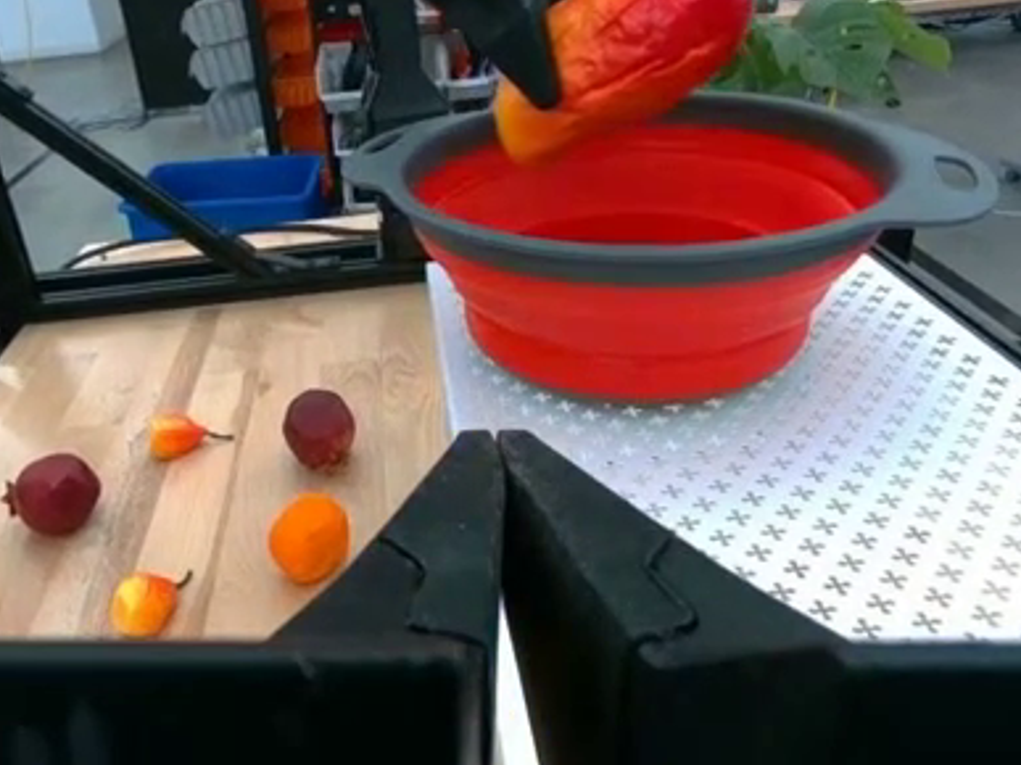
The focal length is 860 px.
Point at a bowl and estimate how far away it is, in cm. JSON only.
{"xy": [647, 257], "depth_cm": 25.7}
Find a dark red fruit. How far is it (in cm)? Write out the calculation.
Pixel: (54, 489)
Endpoints: (26, 523), (86, 463)
Span in the image = √((86 - 26)² + (523 - 463)²) = 85 px
Physical span ≈ 4.7 cm
Distance = focal length × physical span / span in the image = 860 × 4.7 / 85 = 47.6 cm
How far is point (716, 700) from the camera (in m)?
0.04
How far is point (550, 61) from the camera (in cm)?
33.4
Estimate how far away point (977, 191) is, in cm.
27.8
